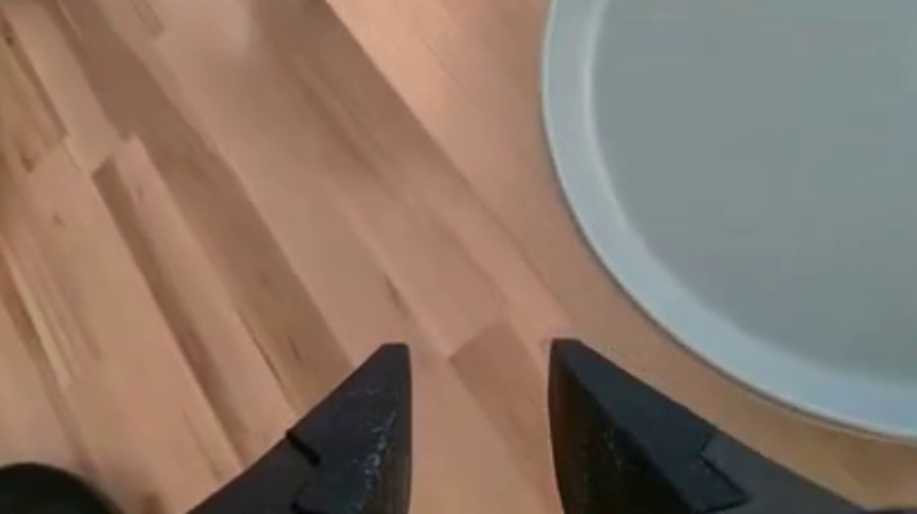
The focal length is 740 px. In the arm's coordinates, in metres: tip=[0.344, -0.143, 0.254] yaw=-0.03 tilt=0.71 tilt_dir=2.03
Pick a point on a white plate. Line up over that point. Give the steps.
White plate: pixel (834, 44)
Where the gripper would land: (644, 421)
Error right in the picture ≈ 0.069 m
Error up in the picture ≈ 0.093 m
Picture right, in the arm's axes = (cos(yaw), sin(yaw)) = (cos(-0.03), sin(-0.03)) = (1.000, -0.030)
Picture up, in the arm's axes = (-sin(yaw), cos(yaw)) = (0.030, 1.000)
Move = error right × picture right + error up × picture up = 0.069 × (1.000, -0.030) + 0.093 × (0.030, 1.000) = (0.072, 0.091) m
Target = tip + move = (0.344, -0.143) + (0.072, 0.091) = (0.416, -0.052) m
Distance to move = √(0.072² + 0.091²) = 0.116 m
Lined up to begin with (within 0.02 m)? 0.116 ≥ 0.02, so no
